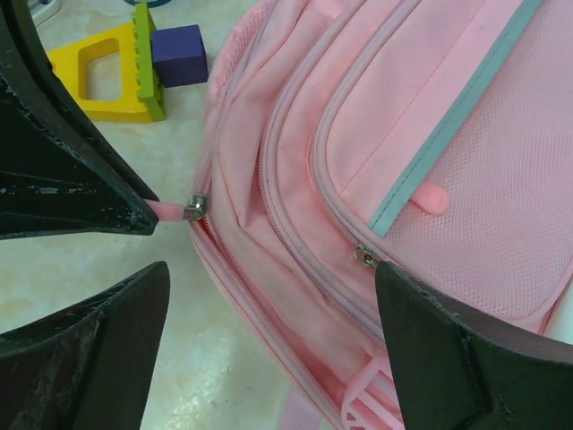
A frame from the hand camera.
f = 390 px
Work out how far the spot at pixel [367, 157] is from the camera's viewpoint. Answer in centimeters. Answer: 19.2 centimeters
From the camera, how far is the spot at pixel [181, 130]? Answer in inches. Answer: 12.3 inches
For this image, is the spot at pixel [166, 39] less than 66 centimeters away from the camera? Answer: yes
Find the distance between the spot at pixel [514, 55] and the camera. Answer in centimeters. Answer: 21.3 centimeters
